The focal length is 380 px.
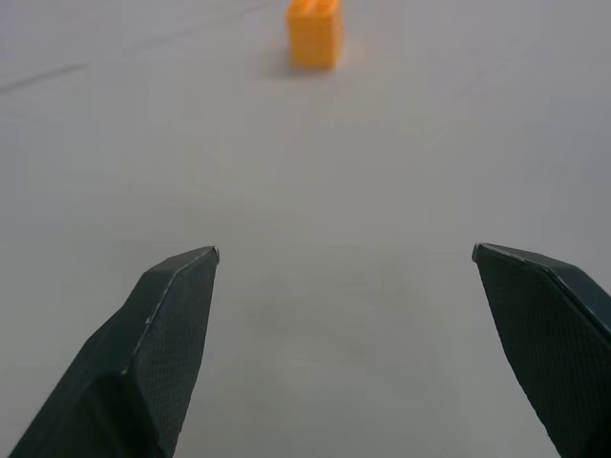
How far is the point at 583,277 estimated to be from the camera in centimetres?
7.0

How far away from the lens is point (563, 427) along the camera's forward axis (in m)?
0.067

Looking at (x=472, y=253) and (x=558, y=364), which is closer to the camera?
(x=558, y=364)

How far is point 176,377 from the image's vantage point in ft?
0.235

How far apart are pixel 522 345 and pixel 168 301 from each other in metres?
0.073

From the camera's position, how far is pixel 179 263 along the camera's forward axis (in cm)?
8.0

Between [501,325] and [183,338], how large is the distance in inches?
2.88

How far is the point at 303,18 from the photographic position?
21.9 cm

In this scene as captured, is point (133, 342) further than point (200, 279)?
No

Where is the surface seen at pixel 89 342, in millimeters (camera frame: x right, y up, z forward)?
(-35, -18, 61)

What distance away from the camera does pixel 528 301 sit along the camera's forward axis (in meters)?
0.077

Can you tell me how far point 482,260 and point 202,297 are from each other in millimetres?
71

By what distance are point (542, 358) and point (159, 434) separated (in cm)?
7.2

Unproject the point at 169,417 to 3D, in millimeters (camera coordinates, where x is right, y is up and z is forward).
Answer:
(-24, -34, 67)

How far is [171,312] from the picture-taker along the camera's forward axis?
0.069 m

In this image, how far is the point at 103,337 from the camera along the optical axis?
0.199 ft

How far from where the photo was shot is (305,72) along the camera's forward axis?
23.3cm

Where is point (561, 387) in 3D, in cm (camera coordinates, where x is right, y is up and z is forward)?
(4.7, -2.9, 6.7)

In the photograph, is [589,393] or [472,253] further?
[472,253]

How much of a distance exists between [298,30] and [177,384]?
0.214 m
